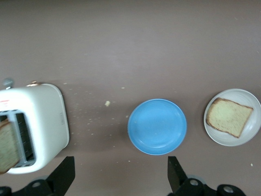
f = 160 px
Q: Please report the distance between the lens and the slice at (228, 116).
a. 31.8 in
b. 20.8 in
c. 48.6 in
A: b.
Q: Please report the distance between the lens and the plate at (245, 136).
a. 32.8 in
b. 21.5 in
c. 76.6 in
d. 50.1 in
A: b.
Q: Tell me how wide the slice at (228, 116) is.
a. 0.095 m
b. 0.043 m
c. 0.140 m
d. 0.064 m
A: c.
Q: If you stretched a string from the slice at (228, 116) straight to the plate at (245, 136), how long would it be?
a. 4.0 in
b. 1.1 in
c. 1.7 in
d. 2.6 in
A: a.
